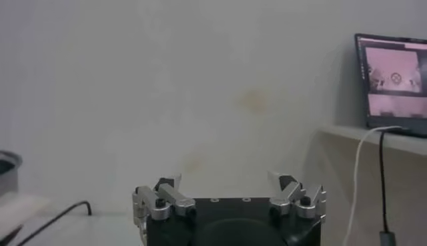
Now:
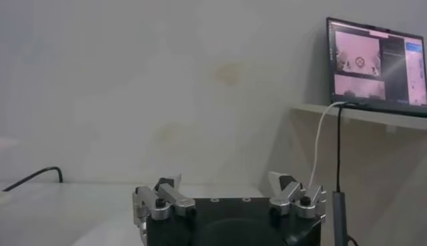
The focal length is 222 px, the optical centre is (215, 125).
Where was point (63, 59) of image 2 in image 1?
[91, 95]
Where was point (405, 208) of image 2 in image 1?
out of view
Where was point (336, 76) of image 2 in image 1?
[370, 96]
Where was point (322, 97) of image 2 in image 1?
[356, 119]
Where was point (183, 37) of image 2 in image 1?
[206, 65]
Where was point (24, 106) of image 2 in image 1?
[56, 142]
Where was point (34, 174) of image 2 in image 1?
[65, 210]
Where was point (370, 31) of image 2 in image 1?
[405, 44]
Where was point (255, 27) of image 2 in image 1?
[279, 49]
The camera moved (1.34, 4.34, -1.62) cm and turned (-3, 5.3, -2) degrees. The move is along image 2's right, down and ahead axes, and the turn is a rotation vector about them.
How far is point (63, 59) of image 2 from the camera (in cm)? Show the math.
In image 1: (91, 95)
Lens distortion: small
Without the rotation = (91, 95) rotated by (3, -5.3, 2) degrees = (63, 76)
Disparity in y = 76 - 59 = 17 px
Pixels from centre = 76 - 125 = -49 px
Depth = (focal length · move down - pixels from centre · move ahead) / disparity = (222 · 4.34 - (-49) · (-1.62)) / 17 = (963.48 - 79.38) / 17 = 884.1 / 17 = 52.0 cm
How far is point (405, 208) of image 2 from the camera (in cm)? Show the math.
In image 1: out of view, so can't triangulate
Depth by eye ≈ 84.5 cm
